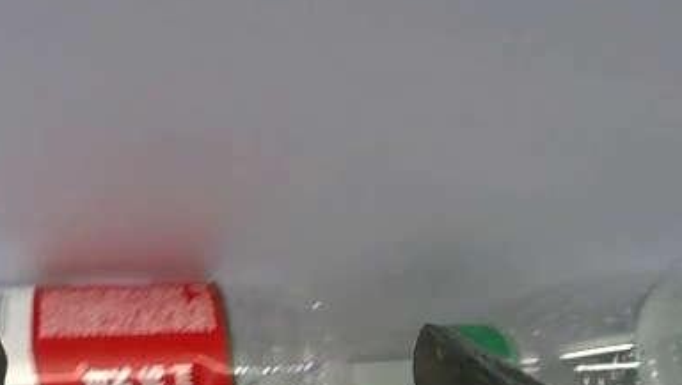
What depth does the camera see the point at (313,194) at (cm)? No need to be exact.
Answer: 22 cm
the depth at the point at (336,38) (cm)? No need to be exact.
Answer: 18 cm
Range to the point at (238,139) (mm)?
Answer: 200 mm
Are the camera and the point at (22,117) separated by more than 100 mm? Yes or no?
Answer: yes
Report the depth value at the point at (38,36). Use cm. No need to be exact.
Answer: 16 cm
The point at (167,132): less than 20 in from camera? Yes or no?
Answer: yes
